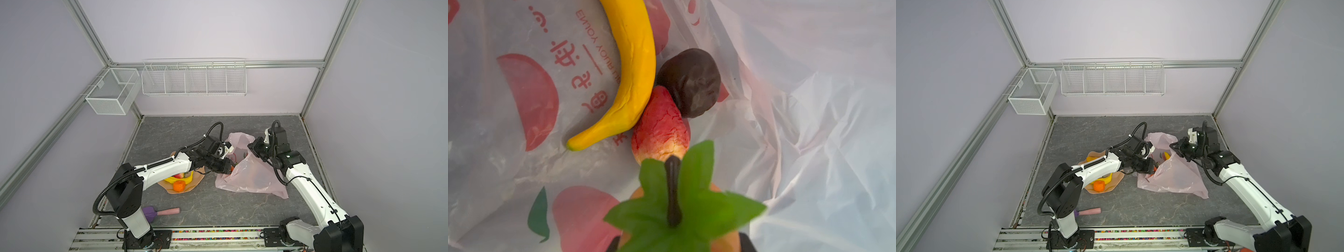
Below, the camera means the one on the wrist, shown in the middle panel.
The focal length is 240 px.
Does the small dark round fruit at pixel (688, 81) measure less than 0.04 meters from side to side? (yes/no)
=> No.
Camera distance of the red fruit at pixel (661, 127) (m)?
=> 0.201 meters.
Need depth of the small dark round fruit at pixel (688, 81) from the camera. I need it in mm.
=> 219 millimeters.
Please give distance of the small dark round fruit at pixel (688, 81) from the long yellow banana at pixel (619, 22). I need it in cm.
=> 7.5 centimeters.
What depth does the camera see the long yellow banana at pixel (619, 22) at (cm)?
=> 19.6 centimeters.
